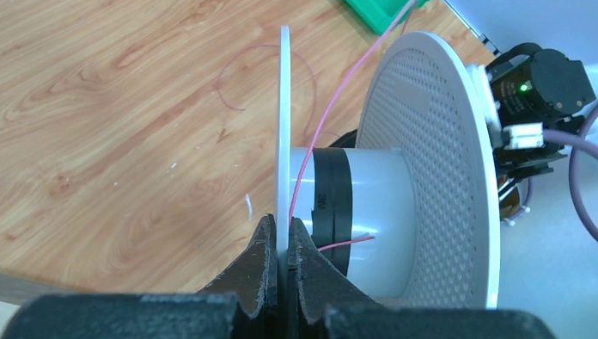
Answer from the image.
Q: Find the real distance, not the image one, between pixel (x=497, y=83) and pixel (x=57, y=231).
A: approx. 45.8 cm
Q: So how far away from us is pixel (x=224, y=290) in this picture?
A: approx. 7.6 cm
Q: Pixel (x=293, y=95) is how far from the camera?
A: approx. 54.2 cm
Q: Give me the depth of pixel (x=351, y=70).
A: approx. 59.6 cm
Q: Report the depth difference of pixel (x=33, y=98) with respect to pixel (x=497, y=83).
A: approx. 10.9 cm
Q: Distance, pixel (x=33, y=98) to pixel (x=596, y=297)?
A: approx. 86.0 cm
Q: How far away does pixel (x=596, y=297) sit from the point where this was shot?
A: approx. 60.2 cm
